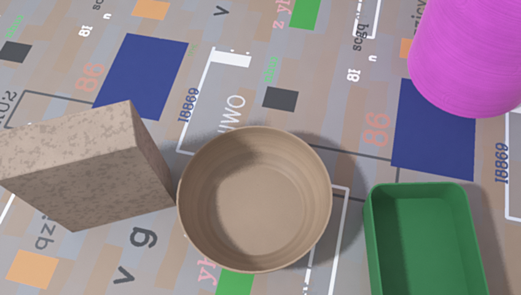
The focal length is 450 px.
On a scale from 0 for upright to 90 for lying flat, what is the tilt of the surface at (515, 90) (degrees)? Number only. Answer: 1
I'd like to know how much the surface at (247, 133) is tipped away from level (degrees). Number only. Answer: 78
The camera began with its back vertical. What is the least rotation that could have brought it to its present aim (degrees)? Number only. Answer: 63
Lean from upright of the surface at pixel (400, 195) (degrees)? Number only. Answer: 1
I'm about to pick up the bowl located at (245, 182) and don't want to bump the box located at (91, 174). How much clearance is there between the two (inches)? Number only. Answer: 0.4
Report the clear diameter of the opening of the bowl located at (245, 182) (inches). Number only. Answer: 4.9
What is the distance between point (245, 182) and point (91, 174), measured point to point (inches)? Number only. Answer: 5.5
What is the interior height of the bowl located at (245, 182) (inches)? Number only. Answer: 1.5
